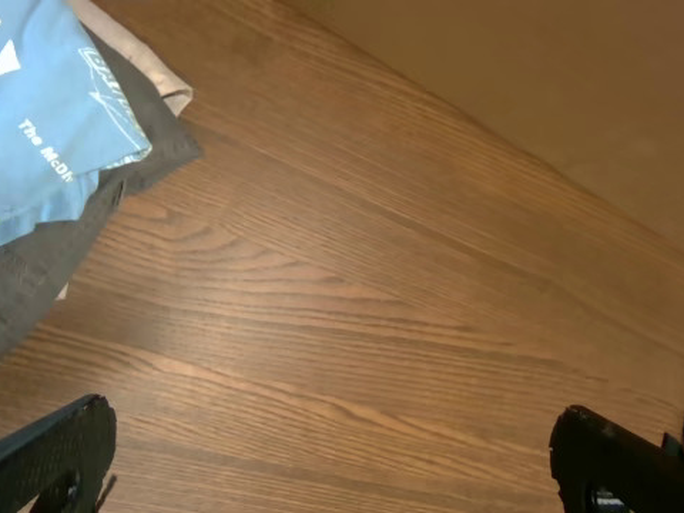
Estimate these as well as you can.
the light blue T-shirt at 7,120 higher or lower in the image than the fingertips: Higher
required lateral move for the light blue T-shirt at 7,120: Left
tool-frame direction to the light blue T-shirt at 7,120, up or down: Up
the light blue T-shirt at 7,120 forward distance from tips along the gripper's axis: 22.4 cm
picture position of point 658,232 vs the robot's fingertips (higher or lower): Higher
